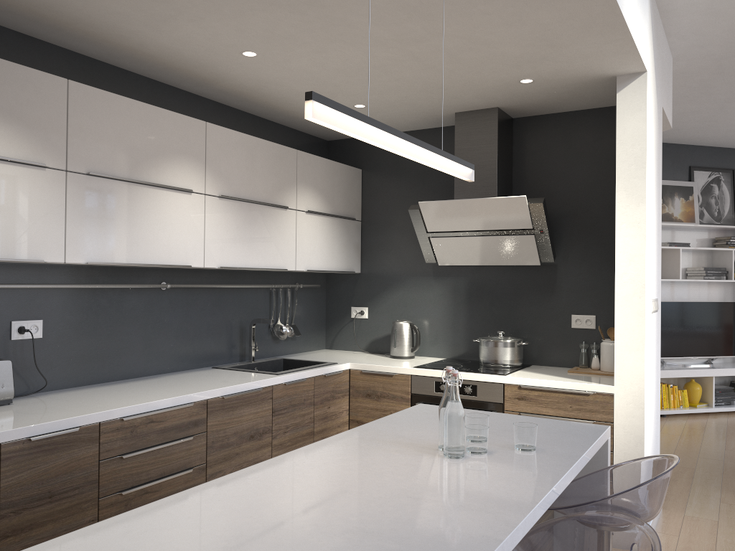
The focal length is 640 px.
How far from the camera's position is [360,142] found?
4886 millimetres

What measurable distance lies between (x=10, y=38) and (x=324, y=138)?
8.04 feet

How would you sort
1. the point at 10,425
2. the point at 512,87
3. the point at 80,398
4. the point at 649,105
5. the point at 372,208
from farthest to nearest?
the point at 372,208, the point at 512,87, the point at 649,105, the point at 80,398, the point at 10,425

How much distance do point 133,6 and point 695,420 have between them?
641 cm

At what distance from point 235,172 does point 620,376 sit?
2393 mm

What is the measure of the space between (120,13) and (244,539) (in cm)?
227

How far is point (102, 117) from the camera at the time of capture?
2891 mm

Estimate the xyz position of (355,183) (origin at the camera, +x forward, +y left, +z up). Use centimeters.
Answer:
(480, 9, 70)

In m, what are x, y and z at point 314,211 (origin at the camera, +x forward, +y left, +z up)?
(4.31, 0.36, 0.44)

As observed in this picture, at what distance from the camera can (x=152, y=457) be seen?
280 centimetres

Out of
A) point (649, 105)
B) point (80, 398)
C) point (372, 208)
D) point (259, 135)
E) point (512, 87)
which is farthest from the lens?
point (372, 208)

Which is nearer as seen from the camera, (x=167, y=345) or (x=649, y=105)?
(x=649, y=105)

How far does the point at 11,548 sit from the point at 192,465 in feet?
2.84

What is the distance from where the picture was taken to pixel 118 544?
129 cm

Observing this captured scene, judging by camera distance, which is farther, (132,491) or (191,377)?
(191,377)

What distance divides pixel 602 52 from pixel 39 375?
307cm

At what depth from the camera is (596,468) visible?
7.90ft

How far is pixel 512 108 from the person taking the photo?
13.3ft

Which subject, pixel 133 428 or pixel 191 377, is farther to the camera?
pixel 191 377

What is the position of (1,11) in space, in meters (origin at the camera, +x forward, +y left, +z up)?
(2.66, 1.53, 1.10)

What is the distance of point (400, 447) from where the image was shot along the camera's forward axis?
207cm

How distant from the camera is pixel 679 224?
686 cm

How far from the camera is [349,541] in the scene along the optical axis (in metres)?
1.32
